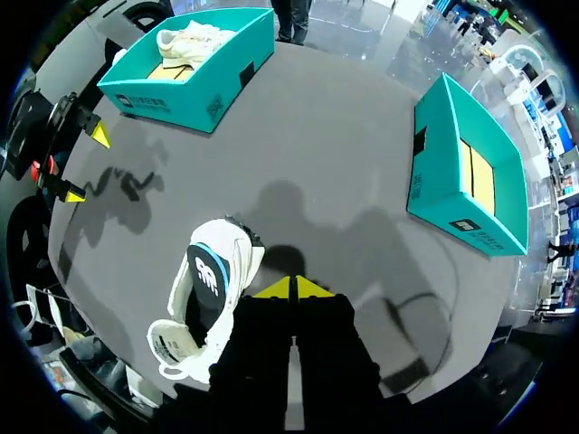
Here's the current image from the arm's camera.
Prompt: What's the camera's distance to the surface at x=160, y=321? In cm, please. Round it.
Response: Approx. 15 centimeters

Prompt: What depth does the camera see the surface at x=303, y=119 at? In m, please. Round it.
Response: Approx. 0.34 meters

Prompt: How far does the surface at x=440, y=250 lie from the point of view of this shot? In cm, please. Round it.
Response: Approx. 30 centimeters

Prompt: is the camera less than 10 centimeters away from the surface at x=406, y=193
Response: No

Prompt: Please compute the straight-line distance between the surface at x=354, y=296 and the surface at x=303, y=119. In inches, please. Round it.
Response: Approx. 13 inches

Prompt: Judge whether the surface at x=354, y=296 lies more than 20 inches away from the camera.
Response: No

